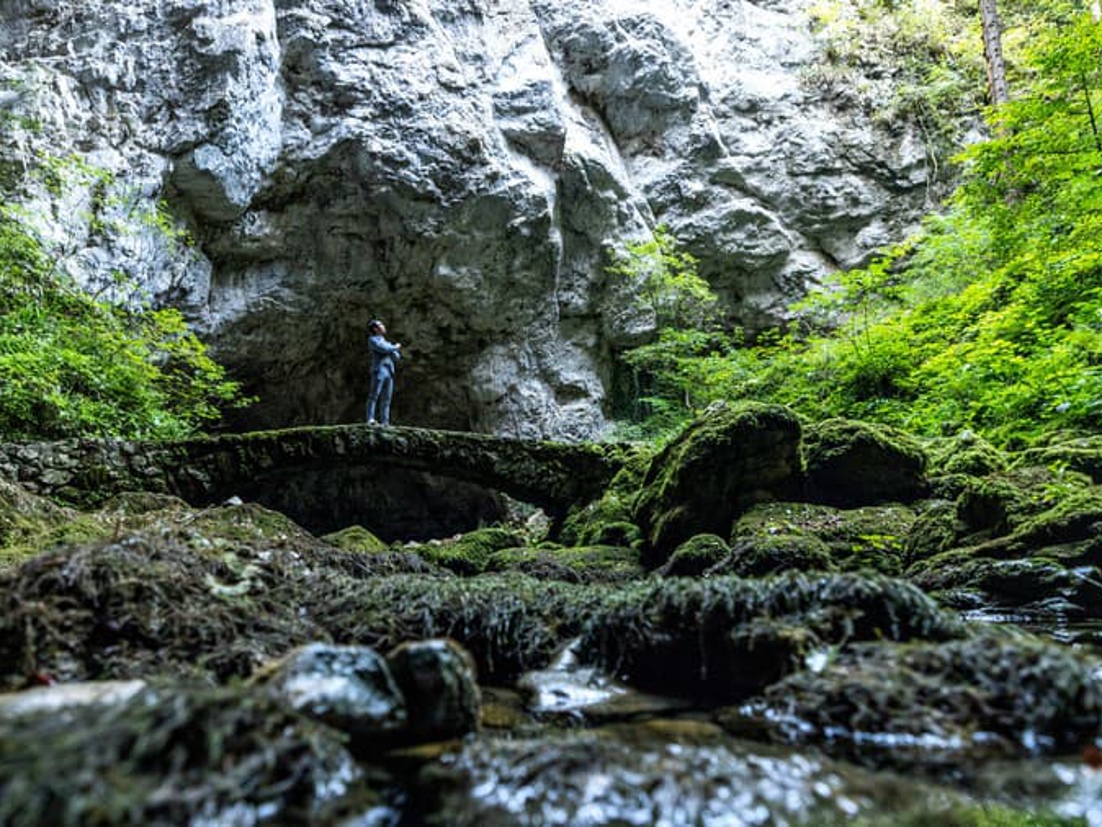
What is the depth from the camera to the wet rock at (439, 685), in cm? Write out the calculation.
Opposite edges: (423, 640), (453, 738)
Real size across the view ≈ 30.7 cm
Size in the image = √((453 - 423)² + (738 - 640)²) = 102 px
Focal length ≈ 640 px
Distance = focal length · real size / size in the image = 640 · 30.7 / 102 = 192.6 cm
